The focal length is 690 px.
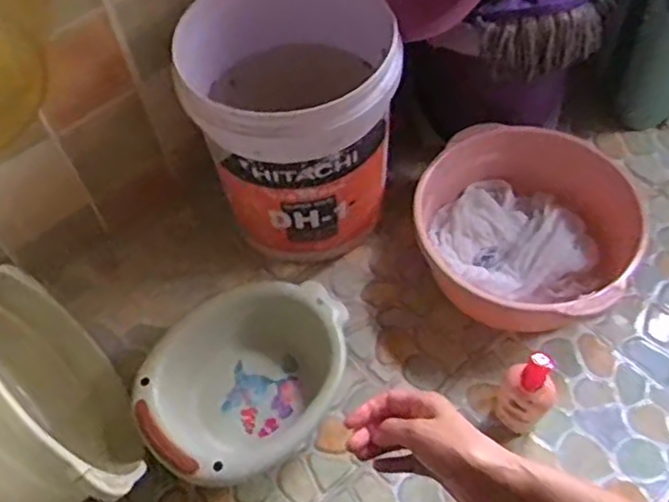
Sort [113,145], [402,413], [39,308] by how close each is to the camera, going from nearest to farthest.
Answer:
[402,413] → [39,308] → [113,145]

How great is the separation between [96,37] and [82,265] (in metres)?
0.36

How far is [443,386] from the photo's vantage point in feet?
3.36

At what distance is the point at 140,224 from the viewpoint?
113.1 cm

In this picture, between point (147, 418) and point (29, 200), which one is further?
point (29, 200)

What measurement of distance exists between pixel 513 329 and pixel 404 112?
42.6 cm

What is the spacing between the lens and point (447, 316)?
1071 mm

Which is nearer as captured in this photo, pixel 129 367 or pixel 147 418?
pixel 147 418

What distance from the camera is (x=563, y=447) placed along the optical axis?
96.3 centimetres

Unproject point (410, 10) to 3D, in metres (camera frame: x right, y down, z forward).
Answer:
(0.126, -0.400, 1.142)

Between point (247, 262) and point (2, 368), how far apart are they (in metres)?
0.41

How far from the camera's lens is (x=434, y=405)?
21.62 inches

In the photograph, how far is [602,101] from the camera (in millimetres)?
1185

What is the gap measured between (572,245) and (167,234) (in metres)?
0.65

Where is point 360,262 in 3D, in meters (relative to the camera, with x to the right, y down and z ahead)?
(0.042, 0.019, 1.134)

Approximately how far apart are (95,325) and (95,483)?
383 millimetres

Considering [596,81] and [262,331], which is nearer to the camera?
[262,331]

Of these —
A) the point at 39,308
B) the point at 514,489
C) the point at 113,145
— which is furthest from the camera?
the point at 113,145

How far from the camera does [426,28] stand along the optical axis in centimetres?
111.4

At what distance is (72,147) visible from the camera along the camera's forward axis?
1.03m

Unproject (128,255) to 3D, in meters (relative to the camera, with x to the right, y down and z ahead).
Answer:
(-0.338, 0.008, 1.131)

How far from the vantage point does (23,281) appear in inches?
36.88

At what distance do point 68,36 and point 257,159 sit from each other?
1.004ft
